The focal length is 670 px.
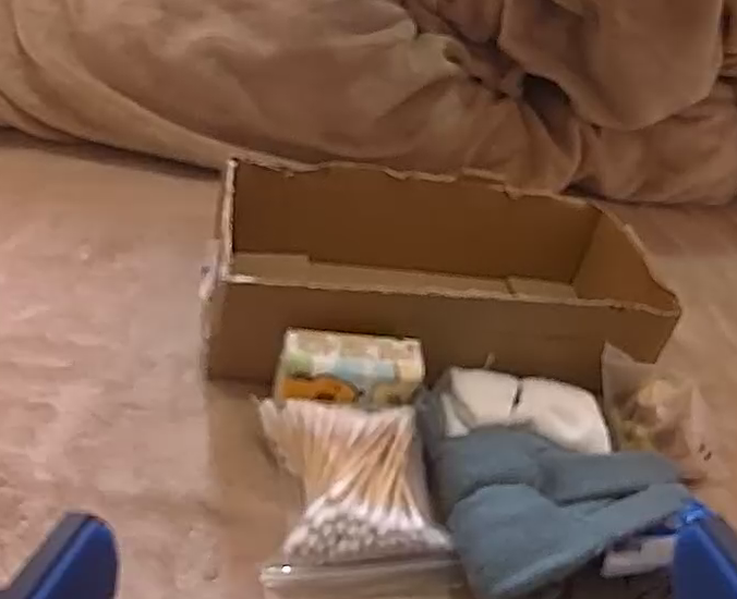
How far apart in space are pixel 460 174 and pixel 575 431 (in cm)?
30.6

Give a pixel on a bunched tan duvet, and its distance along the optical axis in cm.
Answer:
(352, 3), 47.1 cm

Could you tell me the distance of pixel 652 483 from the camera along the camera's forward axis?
269 mm

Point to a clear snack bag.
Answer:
[657, 412]

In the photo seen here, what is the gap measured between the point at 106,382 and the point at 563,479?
0.731ft

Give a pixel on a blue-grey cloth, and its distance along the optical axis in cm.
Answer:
(548, 504), 25.9 cm

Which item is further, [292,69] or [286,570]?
[292,69]

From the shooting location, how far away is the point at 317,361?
0.295 metres

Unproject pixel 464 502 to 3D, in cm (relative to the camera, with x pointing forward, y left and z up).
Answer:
(26.5, -4.0, -8.3)

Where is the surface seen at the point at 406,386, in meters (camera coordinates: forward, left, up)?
(0.307, -0.017, -0.040)

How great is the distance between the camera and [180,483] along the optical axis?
0.279 m

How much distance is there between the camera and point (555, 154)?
56.3 centimetres

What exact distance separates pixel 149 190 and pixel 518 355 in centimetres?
30.1

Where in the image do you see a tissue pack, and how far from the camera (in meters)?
[352,368], 0.299 meters

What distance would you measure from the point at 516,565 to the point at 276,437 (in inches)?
4.67

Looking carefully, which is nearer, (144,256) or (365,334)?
(365,334)

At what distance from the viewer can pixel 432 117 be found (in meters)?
0.526

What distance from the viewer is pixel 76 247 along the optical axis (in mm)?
410

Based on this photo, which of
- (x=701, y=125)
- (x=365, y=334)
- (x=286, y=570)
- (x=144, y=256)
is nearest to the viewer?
(x=286, y=570)

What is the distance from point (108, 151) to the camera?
0.521 meters

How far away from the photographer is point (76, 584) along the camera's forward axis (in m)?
0.094
